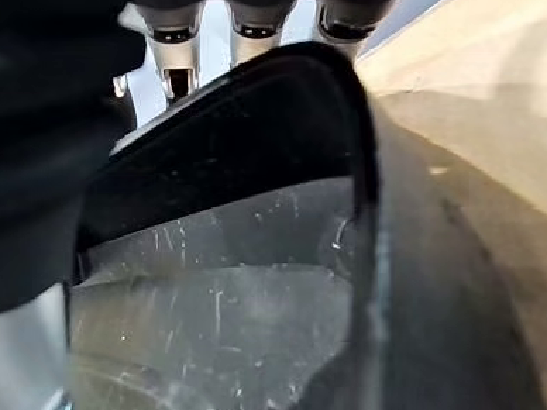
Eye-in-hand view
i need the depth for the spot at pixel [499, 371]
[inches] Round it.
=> 3 inches.
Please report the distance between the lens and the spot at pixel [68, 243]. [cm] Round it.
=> 7 centimeters.
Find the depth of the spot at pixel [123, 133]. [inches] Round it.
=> 3 inches.
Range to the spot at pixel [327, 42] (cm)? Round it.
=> 11 centimeters.
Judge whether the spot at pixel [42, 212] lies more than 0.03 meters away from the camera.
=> Yes.
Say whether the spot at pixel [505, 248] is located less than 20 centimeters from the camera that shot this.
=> Yes.
